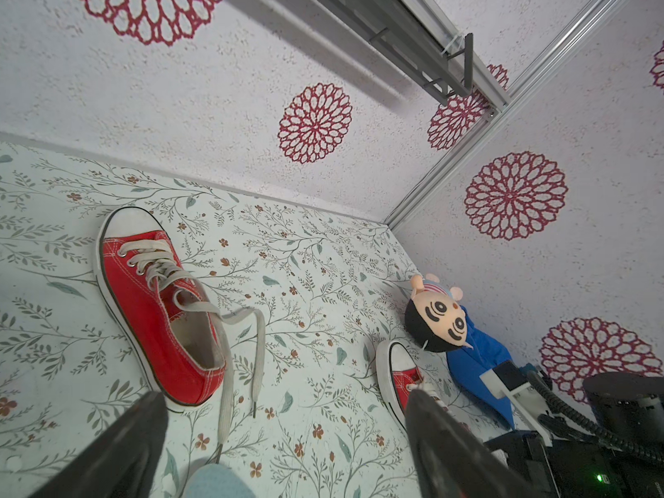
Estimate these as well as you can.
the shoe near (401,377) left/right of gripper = right
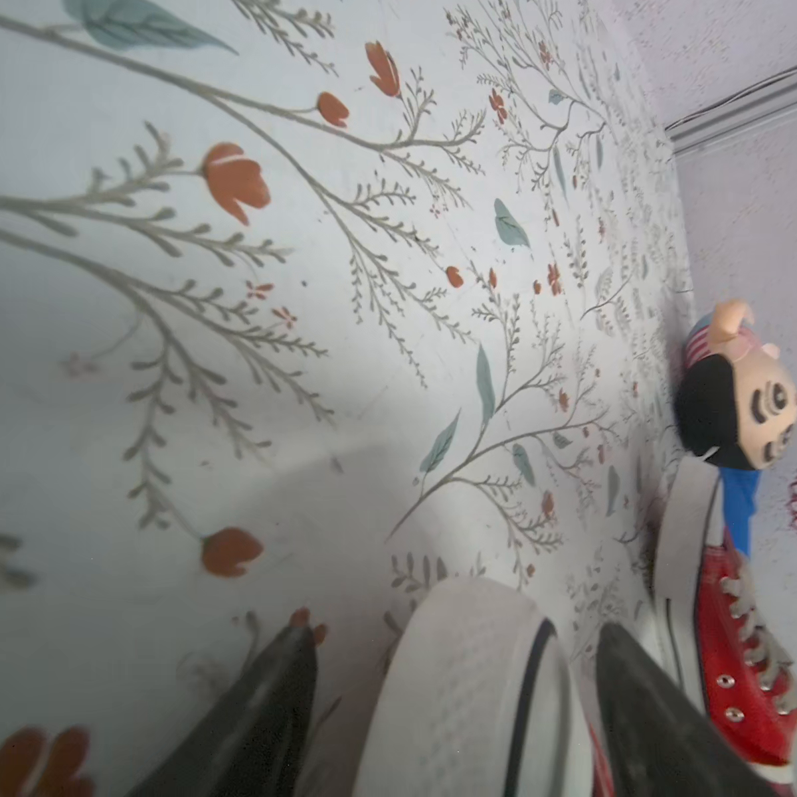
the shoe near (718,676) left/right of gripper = right
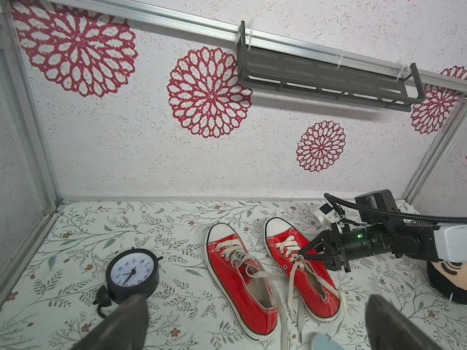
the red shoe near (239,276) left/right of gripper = left
